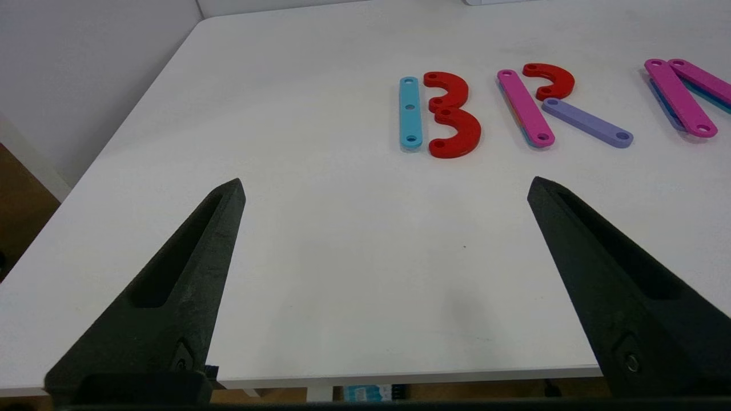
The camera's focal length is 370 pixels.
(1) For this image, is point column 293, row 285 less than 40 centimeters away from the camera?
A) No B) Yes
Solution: B) Yes
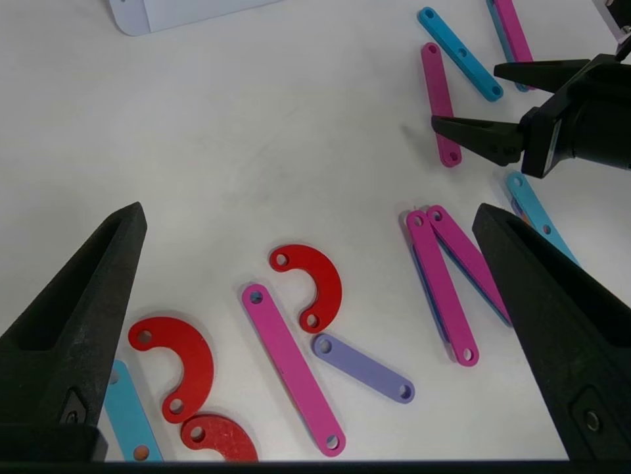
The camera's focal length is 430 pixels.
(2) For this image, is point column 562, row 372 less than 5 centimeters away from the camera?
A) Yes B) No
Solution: B) No
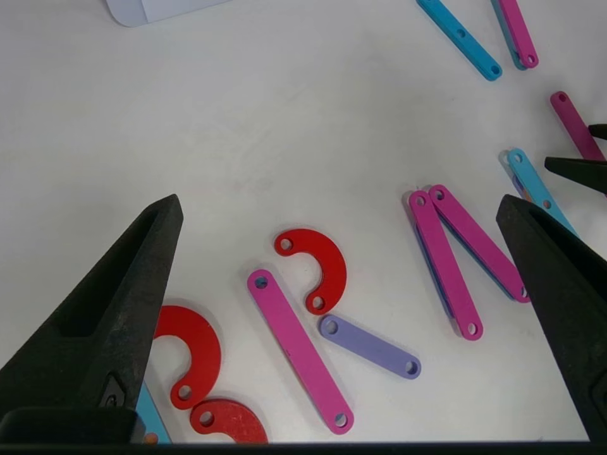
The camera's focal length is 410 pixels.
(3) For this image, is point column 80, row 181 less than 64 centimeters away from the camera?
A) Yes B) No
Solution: A) Yes
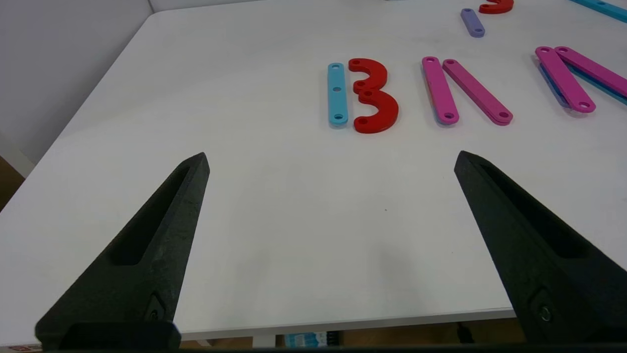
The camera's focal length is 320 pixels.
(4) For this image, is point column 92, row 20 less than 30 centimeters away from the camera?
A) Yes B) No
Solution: B) No
